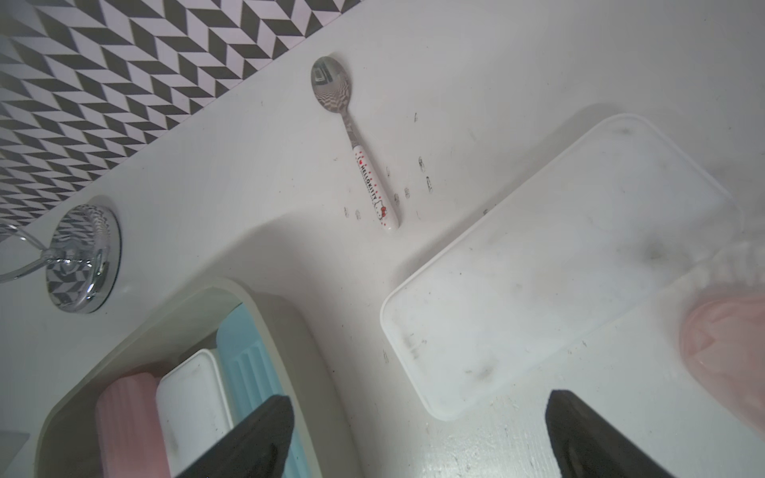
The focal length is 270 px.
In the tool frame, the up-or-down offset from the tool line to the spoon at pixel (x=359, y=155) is 4.9 cm up.
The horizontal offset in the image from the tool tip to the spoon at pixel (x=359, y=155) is 4.0 cm to the left.
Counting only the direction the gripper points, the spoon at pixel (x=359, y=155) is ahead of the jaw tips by 18.9 cm.
